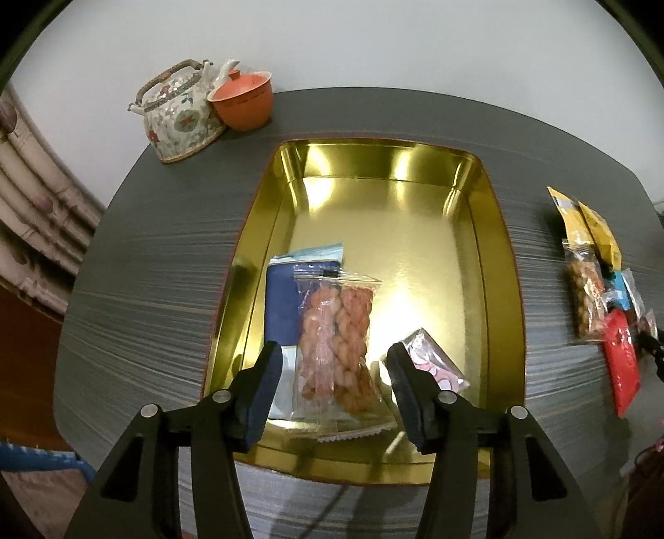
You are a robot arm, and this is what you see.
Input: What's the depth to pixel (233, 300)?
Output: 148 mm
Input: From where this photo was taken, how far away is the floral teapot at (179, 116)?
Output: 233 mm
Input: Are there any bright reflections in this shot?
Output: Yes, the shiny gold surface of the tray shows bright glare from the light.
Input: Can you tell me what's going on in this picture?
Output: Two black gripper fingers reach over a gold tray holding a few snack packets on a dark grey table, with more packets to the right and a teapot and an orange lidded cup at the back.
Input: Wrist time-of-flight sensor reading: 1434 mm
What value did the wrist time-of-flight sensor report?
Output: The wrist time-of-flight sensor reported 1434 mm.
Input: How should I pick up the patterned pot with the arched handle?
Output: Gently, by its top handle
